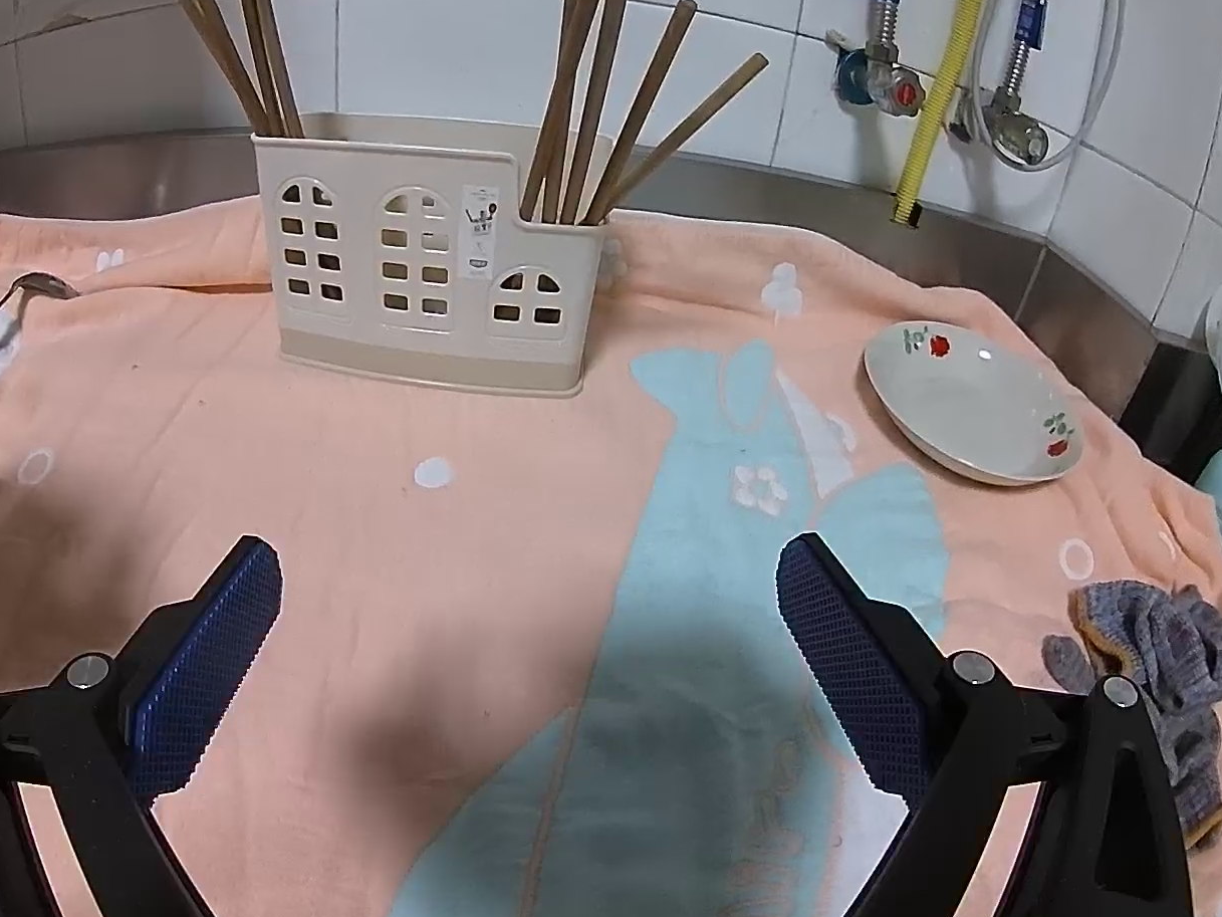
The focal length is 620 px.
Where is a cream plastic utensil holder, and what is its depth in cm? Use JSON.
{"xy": [406, 267], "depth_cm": 32.2}
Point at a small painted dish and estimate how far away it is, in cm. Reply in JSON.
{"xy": [969, 403], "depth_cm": 37.5}
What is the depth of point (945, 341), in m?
0.411
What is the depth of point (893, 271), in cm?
44.0
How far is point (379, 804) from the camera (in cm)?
16.7
